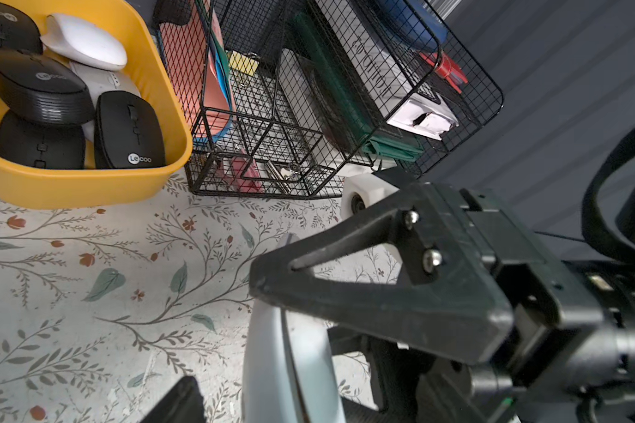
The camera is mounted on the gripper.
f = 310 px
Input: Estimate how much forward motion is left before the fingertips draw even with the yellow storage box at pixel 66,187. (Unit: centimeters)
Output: 15.5
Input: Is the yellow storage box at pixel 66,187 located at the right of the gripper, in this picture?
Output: No.
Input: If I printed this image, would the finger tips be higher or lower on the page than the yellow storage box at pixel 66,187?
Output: Lower.
